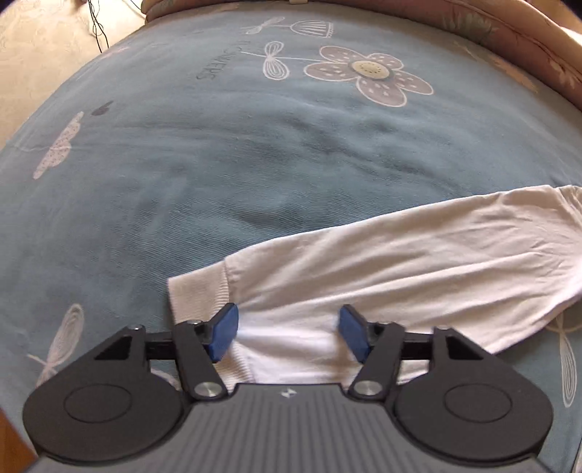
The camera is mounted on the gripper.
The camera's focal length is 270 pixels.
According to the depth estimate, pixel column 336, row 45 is 0.346 meters from the camera.
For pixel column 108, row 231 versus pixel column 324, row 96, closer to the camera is pixel column 108, row 231.
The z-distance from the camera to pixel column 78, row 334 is 0.161 meters.
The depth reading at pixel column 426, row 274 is 0.174 meters.
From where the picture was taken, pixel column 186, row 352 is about 0.079 meters away.
